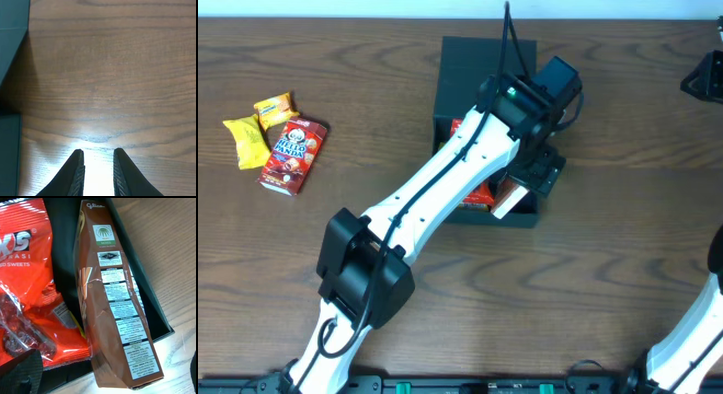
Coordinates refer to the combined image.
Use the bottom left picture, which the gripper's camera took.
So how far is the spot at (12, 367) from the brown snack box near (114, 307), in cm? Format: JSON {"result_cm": 6.9}
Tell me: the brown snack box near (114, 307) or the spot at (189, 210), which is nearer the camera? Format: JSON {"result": "brown snack box near (114, 307)"}
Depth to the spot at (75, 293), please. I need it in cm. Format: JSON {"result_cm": 23.5}
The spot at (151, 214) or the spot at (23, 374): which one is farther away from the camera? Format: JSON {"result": "spot at (151, 214)"}
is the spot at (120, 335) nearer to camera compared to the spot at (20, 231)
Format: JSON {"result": true}
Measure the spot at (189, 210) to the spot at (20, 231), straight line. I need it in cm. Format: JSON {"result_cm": 19.1}
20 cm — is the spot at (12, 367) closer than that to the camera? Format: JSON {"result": true}
